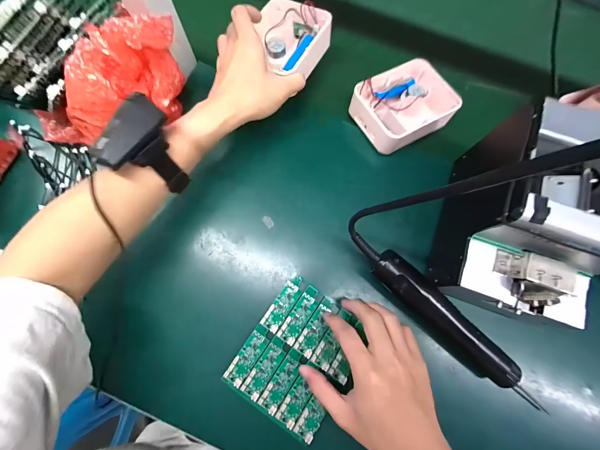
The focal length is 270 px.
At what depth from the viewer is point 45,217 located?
241 millimetres

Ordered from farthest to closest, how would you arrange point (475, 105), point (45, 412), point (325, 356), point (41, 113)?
1. point (475, 105)
2. point (41, 113)
3. point (325, 356)
4. point (45, 412)

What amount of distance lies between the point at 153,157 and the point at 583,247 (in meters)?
0.392

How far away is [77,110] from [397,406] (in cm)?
44.7

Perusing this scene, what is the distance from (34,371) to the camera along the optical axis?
19.3 centimetres

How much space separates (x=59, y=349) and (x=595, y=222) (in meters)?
0.449

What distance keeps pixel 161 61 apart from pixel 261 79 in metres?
0.135

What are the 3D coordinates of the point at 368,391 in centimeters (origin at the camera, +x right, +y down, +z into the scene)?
(6.2, 15.0, 24.5)

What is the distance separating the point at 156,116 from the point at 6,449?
0.843 ft

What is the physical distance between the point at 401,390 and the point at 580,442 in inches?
12.09

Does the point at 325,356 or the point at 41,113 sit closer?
the point at 325,356

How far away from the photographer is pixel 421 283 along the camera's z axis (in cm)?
30.9

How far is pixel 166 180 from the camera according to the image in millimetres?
287

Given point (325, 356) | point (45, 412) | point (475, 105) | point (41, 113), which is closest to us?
point (45, 412)

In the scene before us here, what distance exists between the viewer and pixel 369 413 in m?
0.244

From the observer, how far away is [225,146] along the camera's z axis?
44.9 centimetres

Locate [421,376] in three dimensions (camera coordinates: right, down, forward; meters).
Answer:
(0.118, 0.147, 0.264)

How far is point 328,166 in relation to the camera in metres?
0.480

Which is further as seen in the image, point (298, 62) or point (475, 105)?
point (475, 105)

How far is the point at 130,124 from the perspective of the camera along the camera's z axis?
0.792ft

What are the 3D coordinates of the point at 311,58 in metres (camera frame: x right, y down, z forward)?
(0.016, -0.222, 0.362)

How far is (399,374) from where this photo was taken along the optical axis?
0.827 ft

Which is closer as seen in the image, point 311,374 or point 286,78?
point 311,374
